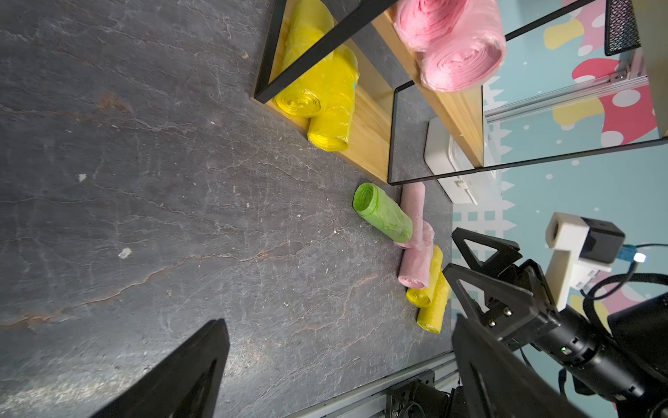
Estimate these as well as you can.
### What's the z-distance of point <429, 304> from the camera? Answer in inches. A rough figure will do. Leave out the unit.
19

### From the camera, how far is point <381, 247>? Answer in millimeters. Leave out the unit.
439

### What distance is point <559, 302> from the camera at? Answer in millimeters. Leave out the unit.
227

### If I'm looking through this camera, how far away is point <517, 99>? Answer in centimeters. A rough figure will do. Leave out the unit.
75

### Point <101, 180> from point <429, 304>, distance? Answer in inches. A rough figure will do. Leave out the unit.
21

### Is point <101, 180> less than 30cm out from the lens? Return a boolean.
True

